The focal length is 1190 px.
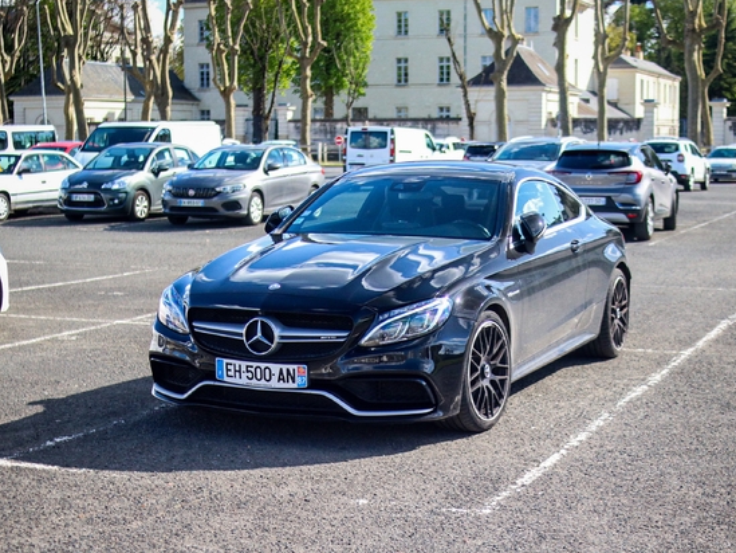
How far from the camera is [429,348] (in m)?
6.40

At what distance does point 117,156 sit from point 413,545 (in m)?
22.1

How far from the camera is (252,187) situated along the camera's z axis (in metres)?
24.0

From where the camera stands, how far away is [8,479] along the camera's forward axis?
19.5 ft

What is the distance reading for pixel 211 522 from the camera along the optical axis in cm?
525

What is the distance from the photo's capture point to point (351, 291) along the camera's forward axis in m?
6.52

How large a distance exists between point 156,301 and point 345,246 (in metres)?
5.57

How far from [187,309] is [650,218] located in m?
14.9

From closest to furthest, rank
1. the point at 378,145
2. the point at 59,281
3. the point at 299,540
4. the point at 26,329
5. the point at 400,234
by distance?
the point at 299,540, the point at 400,234, the point at 26,329, the point at 59,281, the point at 378,145

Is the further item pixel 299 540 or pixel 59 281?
pixel 59 281

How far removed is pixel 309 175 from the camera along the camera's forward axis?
26327 millimetres

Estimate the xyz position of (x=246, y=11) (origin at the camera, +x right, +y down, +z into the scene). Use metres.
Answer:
(-6.35, -13.78, 61.96)

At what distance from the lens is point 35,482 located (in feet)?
19.3

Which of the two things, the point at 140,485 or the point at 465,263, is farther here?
the point at 465,263

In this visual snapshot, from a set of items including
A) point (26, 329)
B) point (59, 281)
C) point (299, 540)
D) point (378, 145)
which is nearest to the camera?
point (299, 540)

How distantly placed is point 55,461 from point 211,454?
0.81 m

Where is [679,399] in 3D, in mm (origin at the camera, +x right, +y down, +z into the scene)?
(2033, 802, 7750)

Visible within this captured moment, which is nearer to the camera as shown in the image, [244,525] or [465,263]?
[244,525]

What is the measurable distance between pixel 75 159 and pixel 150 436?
84.2ft

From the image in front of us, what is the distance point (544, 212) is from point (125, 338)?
12.9ft

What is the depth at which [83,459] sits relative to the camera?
20.7 ft

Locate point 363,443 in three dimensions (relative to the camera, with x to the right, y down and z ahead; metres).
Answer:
(-0.02, 0.93, 6.64)

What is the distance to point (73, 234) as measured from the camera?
21883 mm
